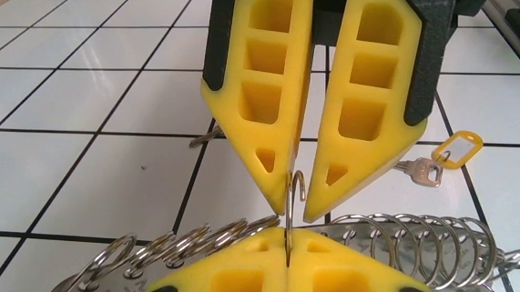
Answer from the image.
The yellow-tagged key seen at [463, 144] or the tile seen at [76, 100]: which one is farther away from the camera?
The tile.
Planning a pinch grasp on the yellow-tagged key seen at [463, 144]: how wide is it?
0.8in.
